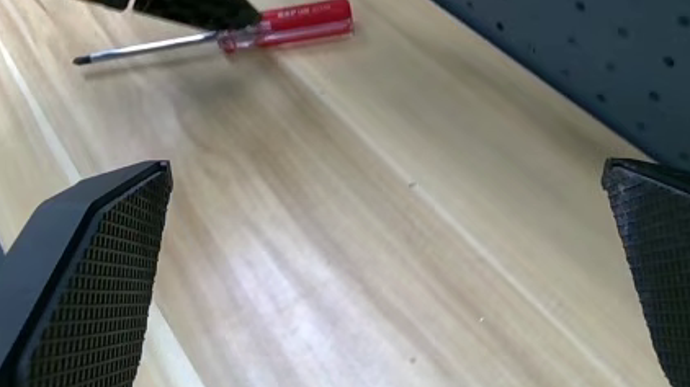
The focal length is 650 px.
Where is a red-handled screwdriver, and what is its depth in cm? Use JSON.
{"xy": [314, 22], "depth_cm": 40.0}
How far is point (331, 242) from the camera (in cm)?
32.1
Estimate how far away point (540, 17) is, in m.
0.329
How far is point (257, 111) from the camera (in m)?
0.380
